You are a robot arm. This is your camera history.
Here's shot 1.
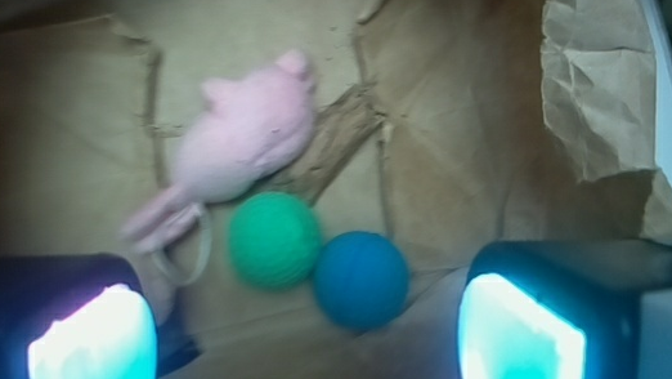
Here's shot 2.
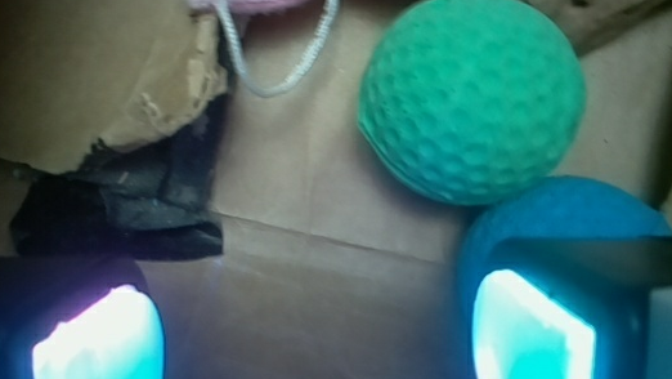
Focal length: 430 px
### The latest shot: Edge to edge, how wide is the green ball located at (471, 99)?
37mm

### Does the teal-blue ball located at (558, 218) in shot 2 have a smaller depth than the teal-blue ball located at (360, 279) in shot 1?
yes

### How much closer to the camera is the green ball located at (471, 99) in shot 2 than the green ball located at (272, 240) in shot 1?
97mm

